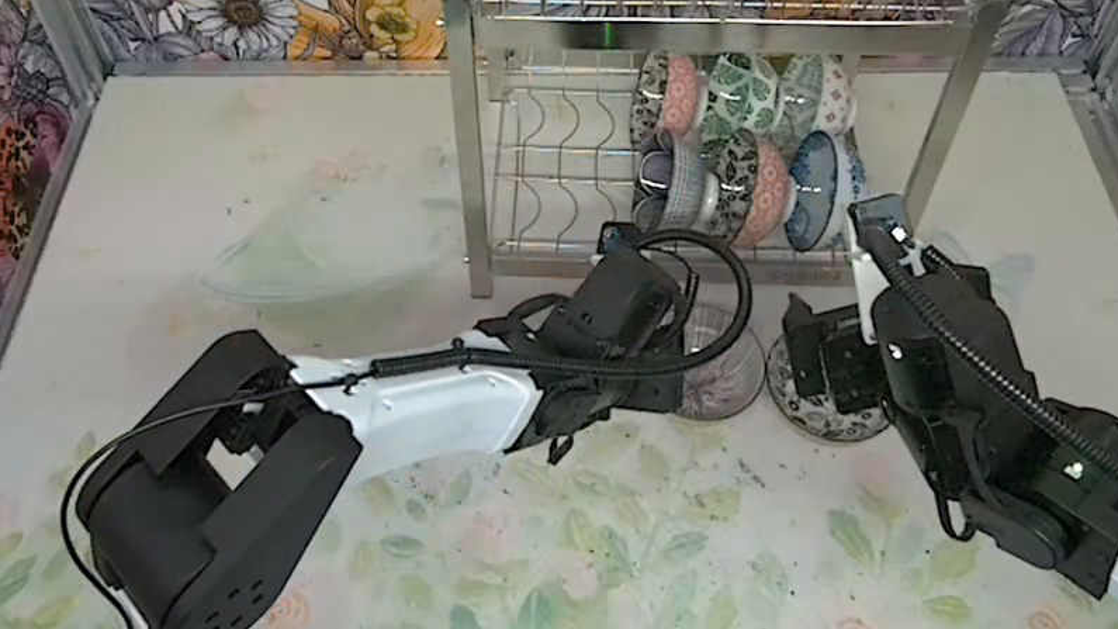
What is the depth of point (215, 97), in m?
1.213
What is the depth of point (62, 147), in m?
1.207
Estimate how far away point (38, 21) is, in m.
1.146
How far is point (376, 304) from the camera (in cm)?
102.0
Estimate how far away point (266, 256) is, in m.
1.066
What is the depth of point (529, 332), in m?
0.709
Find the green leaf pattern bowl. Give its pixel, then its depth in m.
(739, 85), 1.128 m
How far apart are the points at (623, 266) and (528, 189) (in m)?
0.353
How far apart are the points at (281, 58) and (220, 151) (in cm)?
15.9
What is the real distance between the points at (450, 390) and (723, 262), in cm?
27.5
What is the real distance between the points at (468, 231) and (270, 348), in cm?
43.4
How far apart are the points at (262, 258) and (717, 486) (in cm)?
49.3
